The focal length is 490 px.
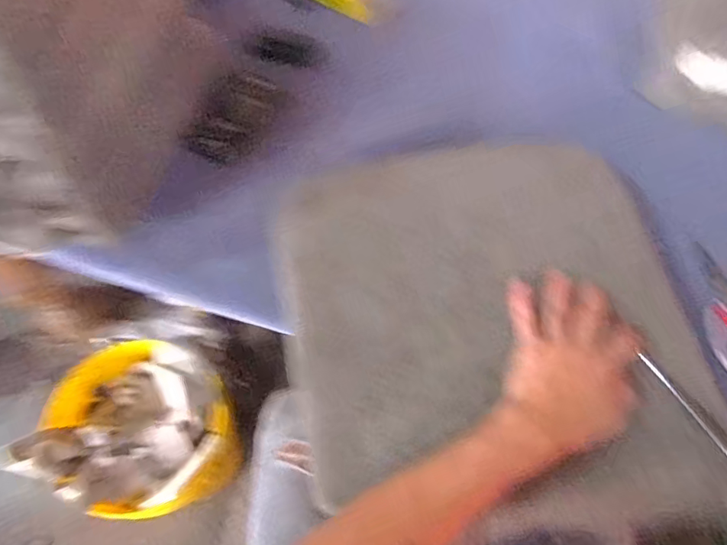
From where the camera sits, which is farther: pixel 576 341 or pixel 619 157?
pixel 619 157

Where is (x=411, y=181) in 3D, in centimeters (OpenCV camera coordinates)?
(5.7, -10.8, 59.0)

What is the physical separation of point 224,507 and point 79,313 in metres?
0.637

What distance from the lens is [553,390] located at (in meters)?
0.451

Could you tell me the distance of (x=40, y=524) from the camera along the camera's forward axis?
42.65 inches

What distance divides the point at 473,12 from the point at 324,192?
0.581 meters

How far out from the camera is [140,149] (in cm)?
58.1

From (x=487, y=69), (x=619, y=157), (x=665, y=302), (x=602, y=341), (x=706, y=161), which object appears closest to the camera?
(x=602, y=341)

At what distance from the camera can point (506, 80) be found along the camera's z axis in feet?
3.036

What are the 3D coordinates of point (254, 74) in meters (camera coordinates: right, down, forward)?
(-0.158, -0.285, 0.710)

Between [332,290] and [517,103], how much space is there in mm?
607

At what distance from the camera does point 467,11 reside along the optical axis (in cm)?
94.6

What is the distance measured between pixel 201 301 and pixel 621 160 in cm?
70.6

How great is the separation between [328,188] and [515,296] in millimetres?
249

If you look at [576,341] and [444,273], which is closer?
[576,341]

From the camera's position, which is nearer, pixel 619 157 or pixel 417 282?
pixel 417 282

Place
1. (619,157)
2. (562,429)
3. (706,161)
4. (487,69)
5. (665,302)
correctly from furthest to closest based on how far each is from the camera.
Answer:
(487,69)
(619,157)
(706,161)
(665,302)
(562,429)

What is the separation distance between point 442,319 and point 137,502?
685 mm

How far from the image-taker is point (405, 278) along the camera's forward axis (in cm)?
54.0

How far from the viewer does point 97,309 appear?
127.2 centimetres

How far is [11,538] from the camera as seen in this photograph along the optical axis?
42.41 inches

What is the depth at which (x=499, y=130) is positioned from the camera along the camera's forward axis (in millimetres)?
971

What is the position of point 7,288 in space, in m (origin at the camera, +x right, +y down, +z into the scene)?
(-0.923, 0.042, 1.235)
